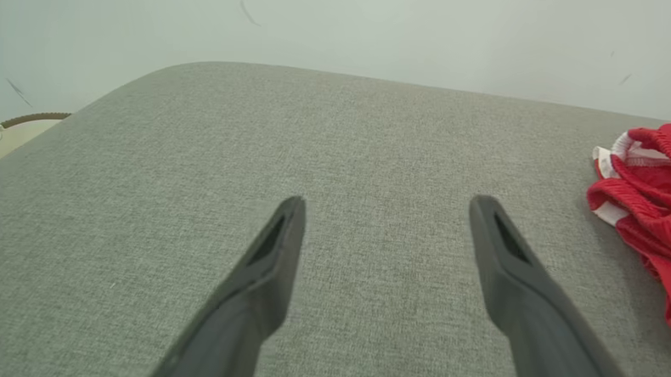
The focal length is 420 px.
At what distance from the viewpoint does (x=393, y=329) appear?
19.1 cm

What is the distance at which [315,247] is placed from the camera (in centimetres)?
23.0

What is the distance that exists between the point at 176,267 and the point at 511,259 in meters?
0.18

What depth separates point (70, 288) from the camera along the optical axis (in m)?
0.21

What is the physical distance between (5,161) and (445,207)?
322mm

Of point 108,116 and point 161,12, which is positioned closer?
point 108,116

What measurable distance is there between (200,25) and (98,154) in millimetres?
394

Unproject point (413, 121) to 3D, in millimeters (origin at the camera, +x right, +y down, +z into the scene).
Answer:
(67, -58, 353)

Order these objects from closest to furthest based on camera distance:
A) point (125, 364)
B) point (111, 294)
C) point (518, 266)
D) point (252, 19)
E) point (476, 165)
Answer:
point (518, 266), point (125, 364), point (111, 294), point (476, 165), point (252, 19)

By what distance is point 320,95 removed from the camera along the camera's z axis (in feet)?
1.31

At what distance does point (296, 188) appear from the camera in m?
0.27

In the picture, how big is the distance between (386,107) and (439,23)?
26.9cm

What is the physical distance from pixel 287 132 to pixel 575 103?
478 millimetres

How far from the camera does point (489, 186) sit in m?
0.27

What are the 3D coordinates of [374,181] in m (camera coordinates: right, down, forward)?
(0.026, -0.005, 0.276)

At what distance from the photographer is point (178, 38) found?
656 millimetres

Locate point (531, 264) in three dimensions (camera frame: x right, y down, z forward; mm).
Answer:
(40, 16, 81)

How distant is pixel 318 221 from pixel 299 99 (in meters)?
0.18

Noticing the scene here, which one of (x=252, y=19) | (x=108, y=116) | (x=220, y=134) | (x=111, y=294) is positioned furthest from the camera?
(x=252, y=19)

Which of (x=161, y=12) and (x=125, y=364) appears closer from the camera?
(x=125, y=364)

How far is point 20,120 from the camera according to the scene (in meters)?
0.74

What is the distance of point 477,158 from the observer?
301mm

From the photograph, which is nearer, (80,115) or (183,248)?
(183,248)
